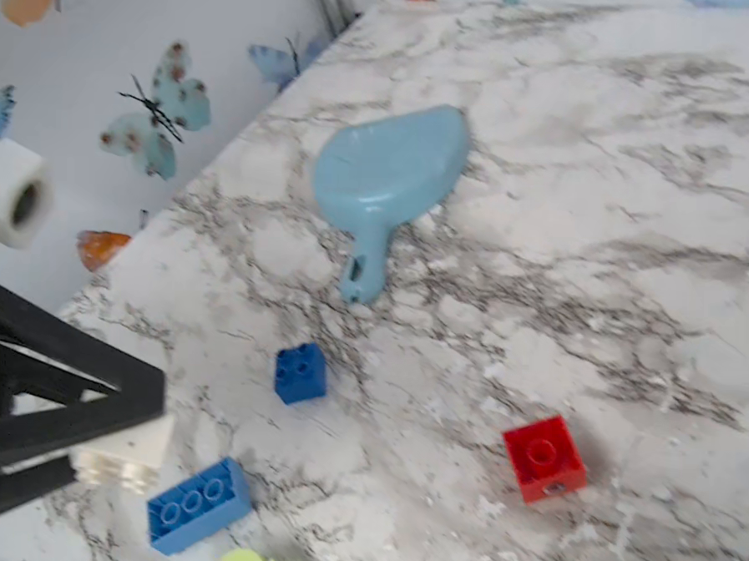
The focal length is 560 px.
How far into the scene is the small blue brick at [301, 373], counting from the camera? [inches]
~15.0 inches
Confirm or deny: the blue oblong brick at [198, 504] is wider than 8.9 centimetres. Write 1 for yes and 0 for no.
0
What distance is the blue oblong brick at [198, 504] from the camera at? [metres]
~0.353 metres
